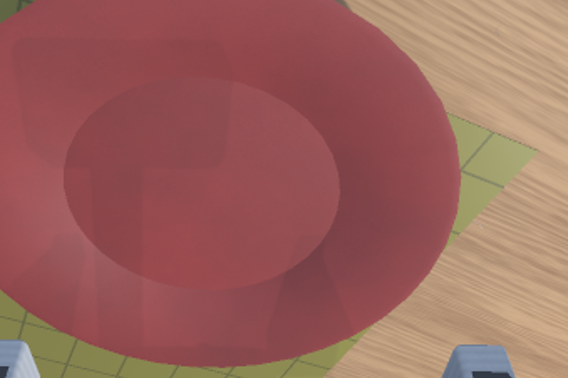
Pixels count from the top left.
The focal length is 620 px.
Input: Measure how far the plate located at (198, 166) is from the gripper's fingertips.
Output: 4.5 in.
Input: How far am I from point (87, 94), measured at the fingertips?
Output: 4.5 in.
